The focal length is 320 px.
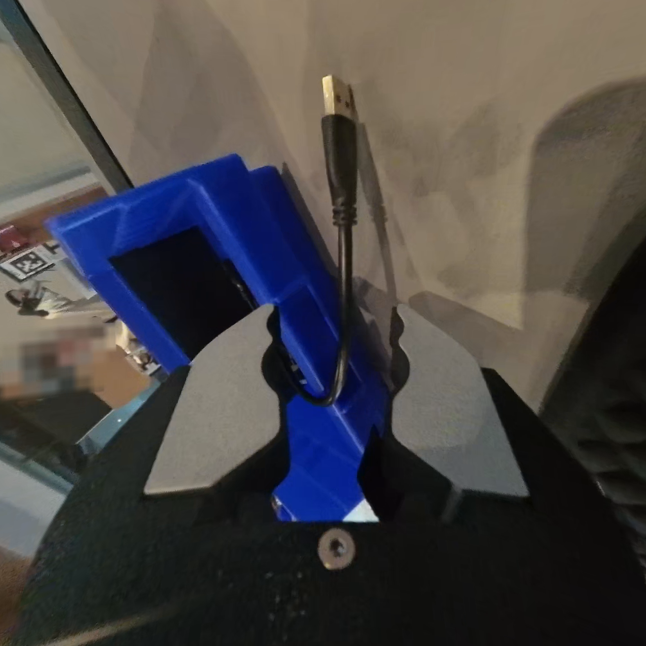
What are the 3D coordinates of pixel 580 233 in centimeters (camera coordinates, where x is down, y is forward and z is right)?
(-2.6, 8.9, 7.5)

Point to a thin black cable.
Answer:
(343, 279)

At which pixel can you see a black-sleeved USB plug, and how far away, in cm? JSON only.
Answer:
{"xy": [337, 96], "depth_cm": 11.0}

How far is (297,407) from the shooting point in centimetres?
30.2

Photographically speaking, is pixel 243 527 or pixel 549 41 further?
pixel 549 41

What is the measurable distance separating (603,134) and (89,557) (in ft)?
0.450

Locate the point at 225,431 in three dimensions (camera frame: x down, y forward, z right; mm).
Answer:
(25, 73, -22)

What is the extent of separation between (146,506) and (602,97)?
13.1cm

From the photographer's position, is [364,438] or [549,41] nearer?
[549,41]

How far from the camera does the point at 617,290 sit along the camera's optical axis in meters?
0.083

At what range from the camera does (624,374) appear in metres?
0.084

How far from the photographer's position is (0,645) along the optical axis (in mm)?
3057

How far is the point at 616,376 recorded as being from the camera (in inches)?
3.40

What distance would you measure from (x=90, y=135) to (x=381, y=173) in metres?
0.424

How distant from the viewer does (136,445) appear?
0.071m

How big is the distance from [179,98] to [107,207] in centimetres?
12.2

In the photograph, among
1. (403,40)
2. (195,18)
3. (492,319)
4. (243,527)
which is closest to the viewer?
(243,527)

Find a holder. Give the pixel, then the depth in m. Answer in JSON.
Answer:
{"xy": [209, 246], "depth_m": 0.278}

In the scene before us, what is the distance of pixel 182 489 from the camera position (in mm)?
62

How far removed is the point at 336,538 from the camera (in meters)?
0.051
